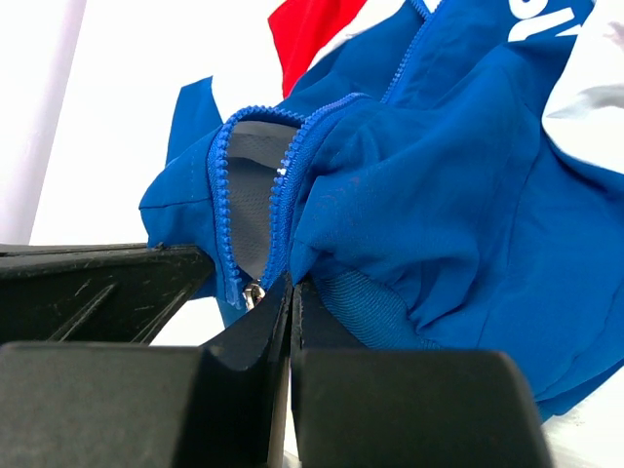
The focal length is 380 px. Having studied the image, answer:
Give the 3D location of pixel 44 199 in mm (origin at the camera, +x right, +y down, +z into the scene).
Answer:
(-439, -66, 619)

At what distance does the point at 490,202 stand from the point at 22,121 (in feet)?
2.474

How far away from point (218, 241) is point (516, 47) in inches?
8.43

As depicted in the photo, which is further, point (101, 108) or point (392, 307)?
point (101, 108)

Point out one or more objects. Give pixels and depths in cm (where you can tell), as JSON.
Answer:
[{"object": "hem", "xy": [366, 302], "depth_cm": 15.7}, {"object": "zipper", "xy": [219, 195], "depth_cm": 14.1}, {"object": "small metal slider", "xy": [253, 293]}]

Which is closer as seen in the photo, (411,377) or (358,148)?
(411,377)

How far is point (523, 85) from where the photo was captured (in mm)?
221

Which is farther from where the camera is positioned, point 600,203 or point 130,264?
point 600,203

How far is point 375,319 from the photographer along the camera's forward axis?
0.161 meters

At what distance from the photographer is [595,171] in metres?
0.202

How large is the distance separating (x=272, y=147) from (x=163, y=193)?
0.167ft

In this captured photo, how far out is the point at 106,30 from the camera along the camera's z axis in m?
0.592

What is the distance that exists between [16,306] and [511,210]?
23.1cm

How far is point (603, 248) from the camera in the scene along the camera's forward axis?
0.648 ft

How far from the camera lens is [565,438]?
0.716 feet

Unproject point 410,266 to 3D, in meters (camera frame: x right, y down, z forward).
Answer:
(0.042, 0.011, 0.163)

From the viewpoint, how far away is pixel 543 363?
18.3 centimetres

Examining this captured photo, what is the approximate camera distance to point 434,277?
177mm
